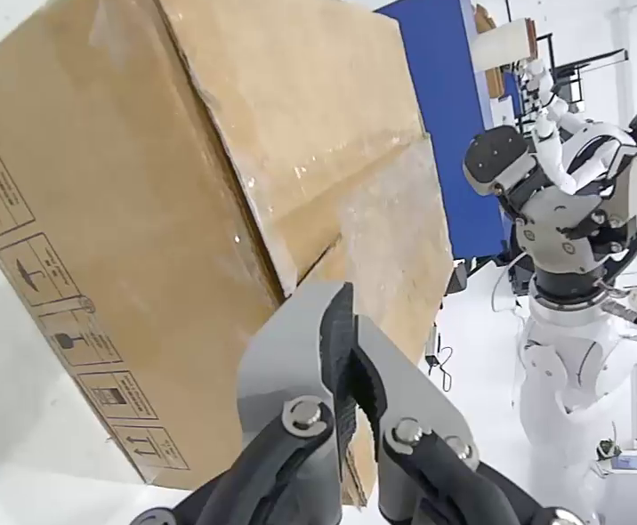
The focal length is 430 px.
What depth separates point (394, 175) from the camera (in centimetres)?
30.7

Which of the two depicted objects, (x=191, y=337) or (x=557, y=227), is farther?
(x=557, y=227)

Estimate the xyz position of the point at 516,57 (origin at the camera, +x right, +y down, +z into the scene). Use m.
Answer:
(0.414, -0.430, 0.907)

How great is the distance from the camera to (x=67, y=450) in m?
0.237

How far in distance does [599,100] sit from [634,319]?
7839 mm

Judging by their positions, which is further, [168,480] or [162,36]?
[168,480]

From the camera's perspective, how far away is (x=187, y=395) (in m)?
0.212

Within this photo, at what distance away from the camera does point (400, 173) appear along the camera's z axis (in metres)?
0.318

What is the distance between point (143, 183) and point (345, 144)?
11.6 cm

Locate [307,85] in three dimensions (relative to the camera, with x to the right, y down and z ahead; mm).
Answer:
(-5, -85, 218)

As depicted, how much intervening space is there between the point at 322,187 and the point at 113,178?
0.089 metres

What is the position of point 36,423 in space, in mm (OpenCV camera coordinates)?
(-153, 86, 228)

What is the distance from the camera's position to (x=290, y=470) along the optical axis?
3.16 inches

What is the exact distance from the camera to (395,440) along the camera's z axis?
0.083 meters

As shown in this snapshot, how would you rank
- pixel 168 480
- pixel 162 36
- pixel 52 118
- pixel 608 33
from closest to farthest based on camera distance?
1. pixel 162 36
2. pixel 52 118
3. pixel 168 480
4. pixel 608 33

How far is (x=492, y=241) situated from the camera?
3.567ft

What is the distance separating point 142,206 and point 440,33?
967 mm

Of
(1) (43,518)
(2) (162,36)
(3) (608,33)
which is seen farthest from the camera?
(3) (608,33)

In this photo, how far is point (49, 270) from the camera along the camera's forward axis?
0.214 m

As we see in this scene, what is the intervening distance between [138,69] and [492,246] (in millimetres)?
1070

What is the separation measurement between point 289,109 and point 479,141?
0.216 metres

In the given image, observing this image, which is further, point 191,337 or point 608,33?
point 608,33

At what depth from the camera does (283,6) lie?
0.690 feet
